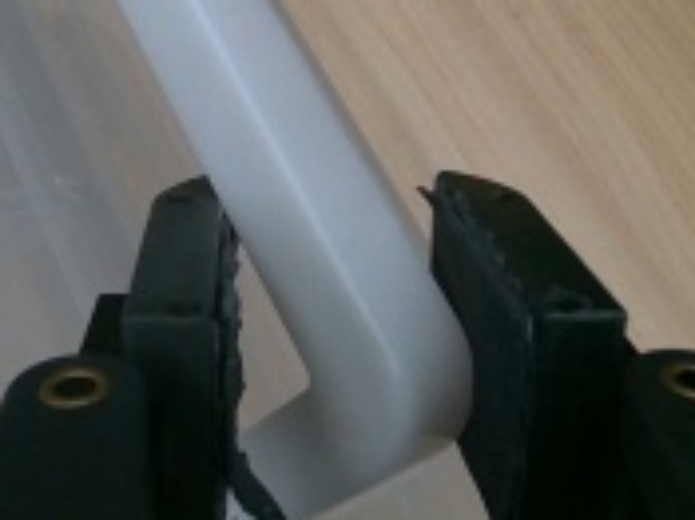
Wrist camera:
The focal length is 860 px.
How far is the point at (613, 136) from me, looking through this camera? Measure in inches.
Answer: about 15.3 in
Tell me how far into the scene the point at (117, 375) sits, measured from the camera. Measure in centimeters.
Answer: about 7.1 cm
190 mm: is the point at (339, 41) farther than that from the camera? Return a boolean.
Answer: true
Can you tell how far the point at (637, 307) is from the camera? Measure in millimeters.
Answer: about 367 mm
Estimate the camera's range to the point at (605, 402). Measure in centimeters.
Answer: about 7.9 cm
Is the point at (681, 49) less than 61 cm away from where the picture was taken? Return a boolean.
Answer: true
